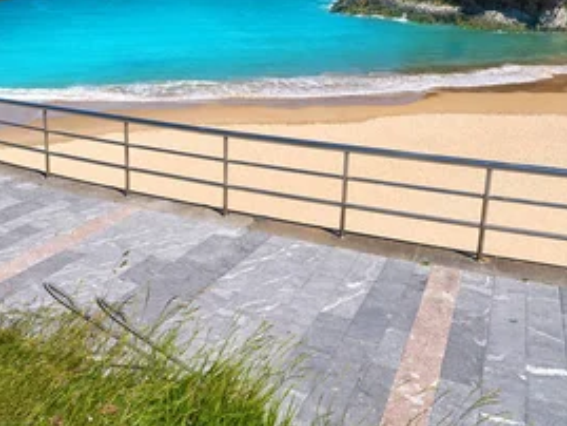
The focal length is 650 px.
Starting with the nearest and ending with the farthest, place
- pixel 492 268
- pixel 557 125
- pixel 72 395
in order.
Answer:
pixel 72 395, pixel 492 268, pixel 557 125

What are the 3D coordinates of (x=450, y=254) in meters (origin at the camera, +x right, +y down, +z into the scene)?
(1.64, 0.38, 6.87)

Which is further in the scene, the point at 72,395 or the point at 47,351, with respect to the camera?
the point at 47,351

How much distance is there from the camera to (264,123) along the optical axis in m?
20.3

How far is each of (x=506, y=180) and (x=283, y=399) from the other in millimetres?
12455

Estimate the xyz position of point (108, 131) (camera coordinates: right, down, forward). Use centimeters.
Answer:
(-515, -238, 1854)

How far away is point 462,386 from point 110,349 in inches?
94.5

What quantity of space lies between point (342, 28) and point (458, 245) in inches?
1903

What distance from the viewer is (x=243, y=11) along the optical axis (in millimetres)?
75996

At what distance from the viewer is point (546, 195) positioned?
14.3m

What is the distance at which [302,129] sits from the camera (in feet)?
64.0

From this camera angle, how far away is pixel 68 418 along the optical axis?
3.32 metres

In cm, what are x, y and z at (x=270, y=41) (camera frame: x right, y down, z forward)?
(-98, -1243, 4621)

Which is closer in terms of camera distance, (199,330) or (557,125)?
(199,330)

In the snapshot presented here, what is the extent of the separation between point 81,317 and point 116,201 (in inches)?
126

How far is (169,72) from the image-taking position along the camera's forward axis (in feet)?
104

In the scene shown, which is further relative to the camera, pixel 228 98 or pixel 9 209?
pixel 228 98

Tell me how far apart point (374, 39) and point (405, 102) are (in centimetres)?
2530

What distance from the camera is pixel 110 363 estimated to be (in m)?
4.04

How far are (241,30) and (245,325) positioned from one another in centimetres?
5139

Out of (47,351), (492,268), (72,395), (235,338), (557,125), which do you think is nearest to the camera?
(72,395)

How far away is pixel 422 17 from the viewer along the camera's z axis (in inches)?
2562

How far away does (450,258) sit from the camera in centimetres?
676
